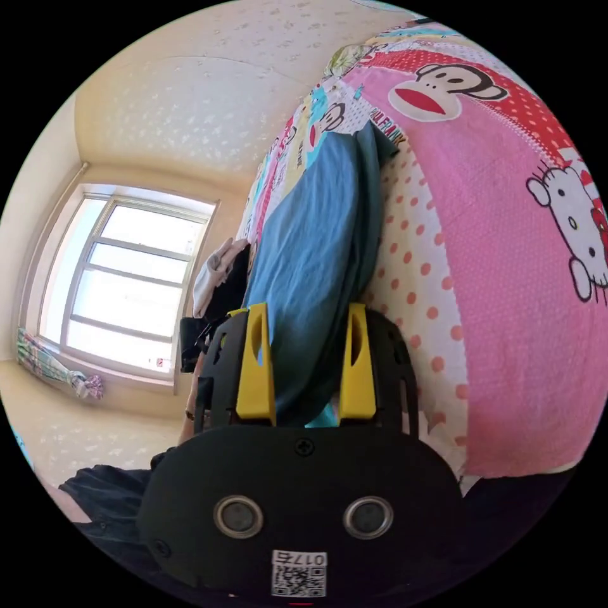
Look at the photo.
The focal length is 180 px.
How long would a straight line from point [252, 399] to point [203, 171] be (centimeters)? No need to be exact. It comes to 203 centimeters.
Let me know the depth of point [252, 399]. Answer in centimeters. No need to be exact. The camera is 6 centimeters from point [252, 399].
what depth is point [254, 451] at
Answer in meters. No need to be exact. I'd estimate 0.04 meters.
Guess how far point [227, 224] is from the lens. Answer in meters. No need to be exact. Around 1.43 meters.
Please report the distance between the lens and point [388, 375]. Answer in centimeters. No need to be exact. The depth is 7 centimeters.
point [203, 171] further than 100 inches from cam No
